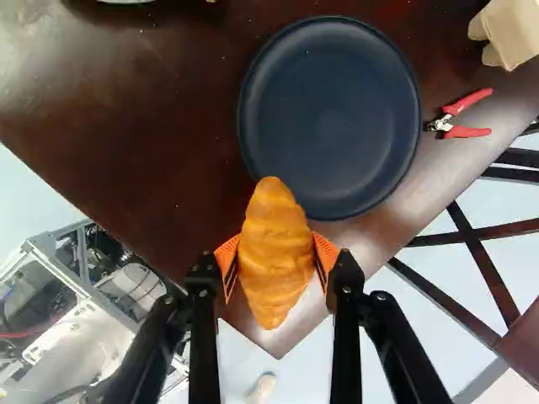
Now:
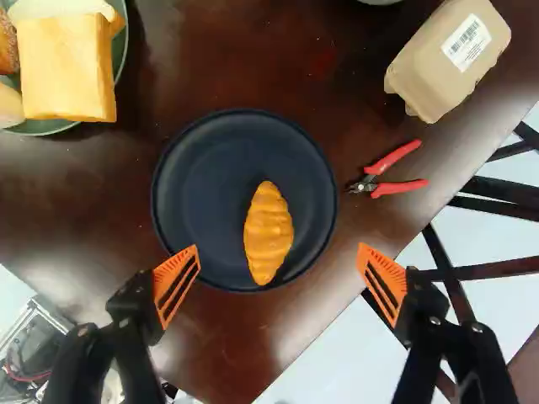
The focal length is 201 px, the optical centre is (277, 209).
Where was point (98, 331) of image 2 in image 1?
on the gripper
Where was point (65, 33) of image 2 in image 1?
out of view
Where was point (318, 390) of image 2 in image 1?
[306, 361]
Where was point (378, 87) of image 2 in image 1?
[463, 31]
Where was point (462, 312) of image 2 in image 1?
[486, 266]
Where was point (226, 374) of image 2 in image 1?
hidden
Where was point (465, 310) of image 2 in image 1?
[488, 265]
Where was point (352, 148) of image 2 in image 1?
[434, 85]
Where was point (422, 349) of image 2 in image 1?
on the gripper
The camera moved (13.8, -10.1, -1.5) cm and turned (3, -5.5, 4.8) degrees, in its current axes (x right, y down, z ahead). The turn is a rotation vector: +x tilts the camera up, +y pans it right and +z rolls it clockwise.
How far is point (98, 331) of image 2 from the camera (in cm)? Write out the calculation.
In image 1: it moves with the camera, so can't triangulate
Estimated depth ≈ 10.5 cm
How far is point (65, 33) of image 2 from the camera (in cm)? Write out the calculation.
In image 1: out of view, so can't triangulate
Estimated depth ≈ 21.2 cm
